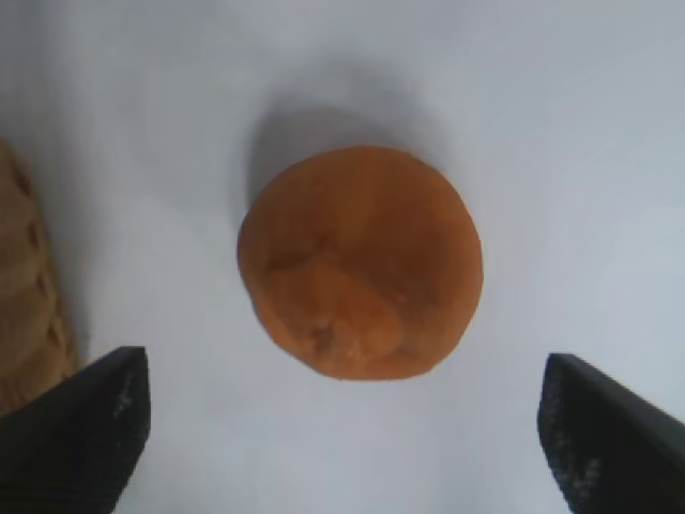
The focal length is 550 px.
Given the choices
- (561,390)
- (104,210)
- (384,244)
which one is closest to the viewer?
(561,390)

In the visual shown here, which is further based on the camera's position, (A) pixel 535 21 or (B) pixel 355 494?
(B) pixel 355 494

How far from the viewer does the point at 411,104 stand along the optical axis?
182mm

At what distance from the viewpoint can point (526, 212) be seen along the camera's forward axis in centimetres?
18.9

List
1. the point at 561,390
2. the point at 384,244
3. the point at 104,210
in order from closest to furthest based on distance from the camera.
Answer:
1. the point at 561,390
2. the point at 384,244
3. the point at 104,210

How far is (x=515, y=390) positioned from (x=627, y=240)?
0.233 ft

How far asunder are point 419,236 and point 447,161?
41mm

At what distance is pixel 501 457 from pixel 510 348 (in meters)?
0.054

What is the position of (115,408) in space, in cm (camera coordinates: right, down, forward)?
(-4.4, 3.0, 10.3)

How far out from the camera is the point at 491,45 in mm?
169

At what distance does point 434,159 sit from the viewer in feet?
0.614

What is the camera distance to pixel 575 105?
173 millimetres

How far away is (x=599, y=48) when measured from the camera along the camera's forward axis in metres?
0.165

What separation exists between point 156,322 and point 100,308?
0.024m

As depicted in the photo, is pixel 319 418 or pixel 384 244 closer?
pixel 384 244

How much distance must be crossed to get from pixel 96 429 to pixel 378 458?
0.165 metres

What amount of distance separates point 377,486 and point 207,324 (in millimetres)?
105

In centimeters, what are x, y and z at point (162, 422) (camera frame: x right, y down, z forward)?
(-8.6, 7.9, 24.9)

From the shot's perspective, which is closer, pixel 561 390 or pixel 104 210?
pixel 561 390

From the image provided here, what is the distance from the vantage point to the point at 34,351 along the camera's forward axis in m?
0.199

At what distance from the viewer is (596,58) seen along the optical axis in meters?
0.166

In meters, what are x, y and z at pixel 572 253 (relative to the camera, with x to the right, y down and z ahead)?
(0.077, 0.002, 0.191)

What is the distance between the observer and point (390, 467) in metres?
0.240
